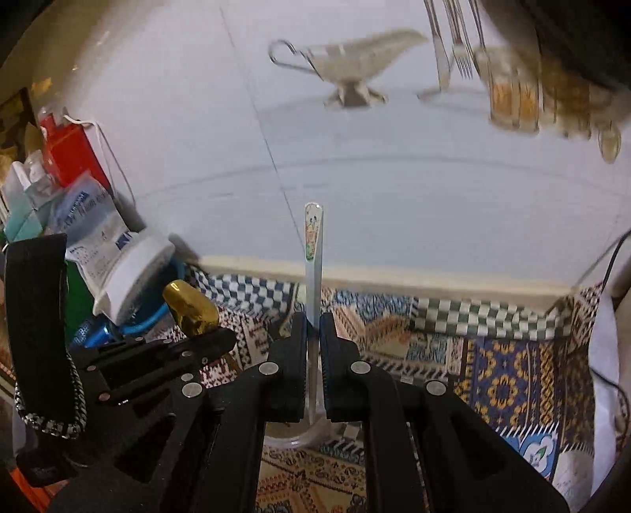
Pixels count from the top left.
1. I need to know which of the surface at (343,165) and the surface at (238,175) is farther from the camera.
surface at (238,175)
2. How do the surface at (129,146) and the surface at (466,394) compare, which is closer to the camera?
surface at (466,394)
3. Identify the one closer to the camera: the surface at (357,154) or the surface at (425,241).
surface at (357,154)
4. Depth estimate for the surface at (363,377), please. (Unit: m) Number only.
0.072
